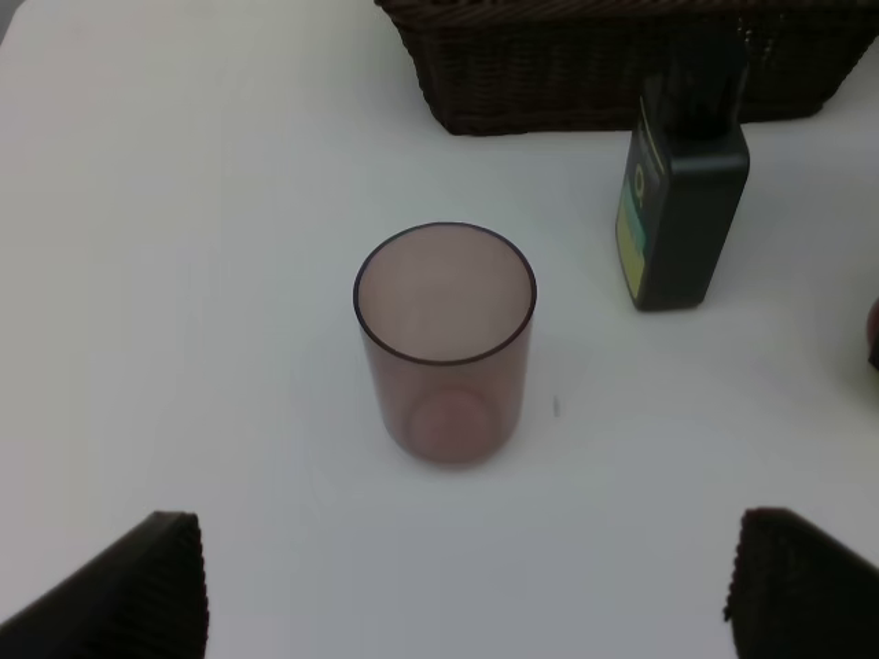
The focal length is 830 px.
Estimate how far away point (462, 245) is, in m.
0.348
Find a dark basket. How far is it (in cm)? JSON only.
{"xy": [504, 67], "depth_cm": 47.6}
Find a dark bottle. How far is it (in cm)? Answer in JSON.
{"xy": [688, 165], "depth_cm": 35.7}
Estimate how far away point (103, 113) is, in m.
0.528
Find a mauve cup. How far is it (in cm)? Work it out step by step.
Pixel: (444, 291)
Endpoints: (363, 330), (526, 353)
Apparent span = sqrt((526 - 363)^2 + (353 - 330)^2) = 165 px
True span: about 6.7 cm
Depth = focal length * true span / apparent span = 830 * 6.7 / 165 = 33.7 cm
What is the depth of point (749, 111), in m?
0.523
